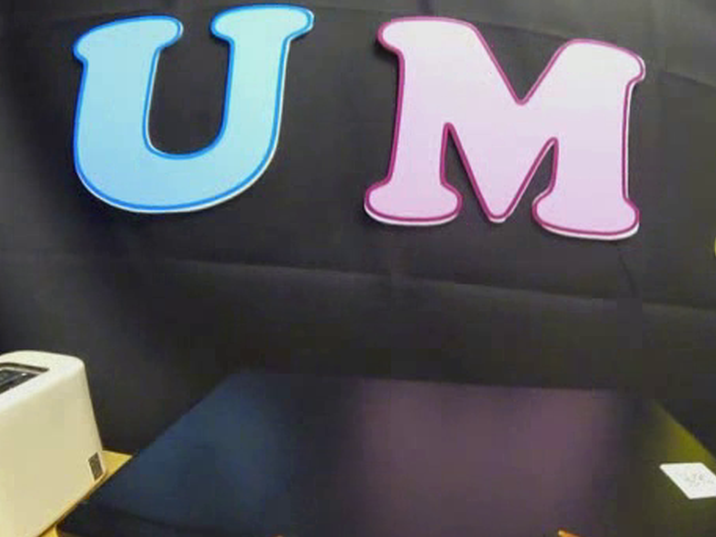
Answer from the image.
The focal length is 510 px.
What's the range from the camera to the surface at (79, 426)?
0.448 meters
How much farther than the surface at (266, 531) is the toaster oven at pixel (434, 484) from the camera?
0.040 meters
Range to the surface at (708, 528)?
0.156 meters
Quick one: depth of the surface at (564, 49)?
0.600 meters
